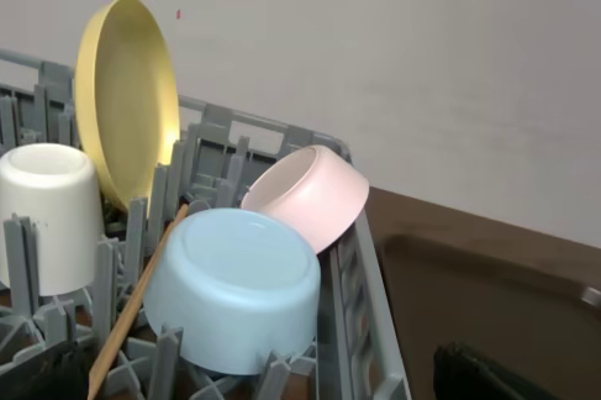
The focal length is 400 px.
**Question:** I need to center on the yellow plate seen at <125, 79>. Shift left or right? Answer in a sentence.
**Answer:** Relative to the gripper, the yellow plate seen at <125, 79> is on the left.

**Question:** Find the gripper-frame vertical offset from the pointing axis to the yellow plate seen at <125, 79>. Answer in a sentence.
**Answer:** The up/down move of the end effector in its own frame that lines it up with the yellow plate seen at <125, 79> is 1.2 inches up.

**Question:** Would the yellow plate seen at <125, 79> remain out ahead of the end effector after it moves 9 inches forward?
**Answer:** Yes.

